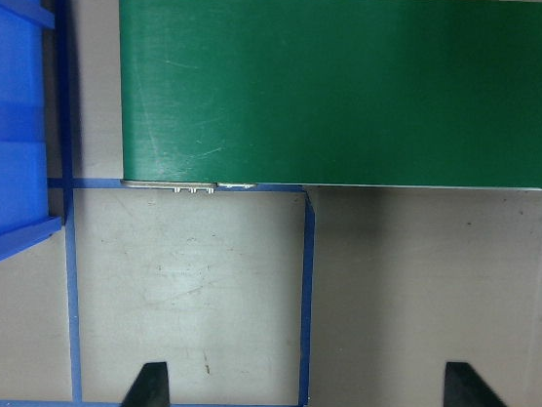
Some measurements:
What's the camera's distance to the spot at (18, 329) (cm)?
About 47.1 centimeters

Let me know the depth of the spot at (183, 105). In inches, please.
About 14.6 inches

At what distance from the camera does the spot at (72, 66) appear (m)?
About 0.434 meters

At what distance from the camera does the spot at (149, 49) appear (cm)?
About 36.5 centimeters

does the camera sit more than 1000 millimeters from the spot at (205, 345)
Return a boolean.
False

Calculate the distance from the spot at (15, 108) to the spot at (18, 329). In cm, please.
About 23.3 centimeters

